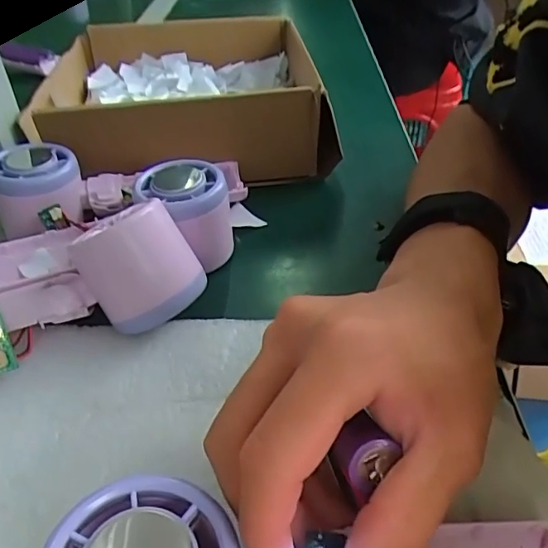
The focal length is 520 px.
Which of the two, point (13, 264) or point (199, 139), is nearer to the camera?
point (13, 264)

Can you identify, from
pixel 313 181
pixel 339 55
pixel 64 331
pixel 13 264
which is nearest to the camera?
pixel 64 331

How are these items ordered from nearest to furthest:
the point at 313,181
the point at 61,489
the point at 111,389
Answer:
the point at 61,489 → the point at 111,389 → the point at 313,181

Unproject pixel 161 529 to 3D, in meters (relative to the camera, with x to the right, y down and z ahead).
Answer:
(-0.032, 0.073, 0.150)

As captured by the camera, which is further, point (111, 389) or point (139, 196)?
point (139, 196)

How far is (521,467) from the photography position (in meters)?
0.218

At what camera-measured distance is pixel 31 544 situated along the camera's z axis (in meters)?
0.202

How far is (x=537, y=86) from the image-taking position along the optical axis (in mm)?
274

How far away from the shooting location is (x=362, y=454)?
0.524 feet

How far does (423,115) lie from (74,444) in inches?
52.00

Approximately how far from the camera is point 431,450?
6.02 inches

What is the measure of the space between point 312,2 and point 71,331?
869 mm

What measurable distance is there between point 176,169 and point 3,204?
112 millimetres

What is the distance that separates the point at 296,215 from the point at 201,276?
0.121m

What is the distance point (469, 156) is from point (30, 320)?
0.830 feet

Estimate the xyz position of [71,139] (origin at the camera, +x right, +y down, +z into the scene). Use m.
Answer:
(-0.142, -0.094, 0.367)

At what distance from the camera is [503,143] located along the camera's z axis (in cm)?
28.9

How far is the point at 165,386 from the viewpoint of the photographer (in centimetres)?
25.2

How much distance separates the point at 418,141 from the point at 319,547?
175.1 centimetres

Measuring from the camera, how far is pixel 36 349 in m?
0.270

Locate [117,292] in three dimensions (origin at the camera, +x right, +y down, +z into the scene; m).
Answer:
(-0.080, 0.010, 0.268)

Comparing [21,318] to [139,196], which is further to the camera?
[139,196]

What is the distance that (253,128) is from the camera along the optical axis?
1.241ft
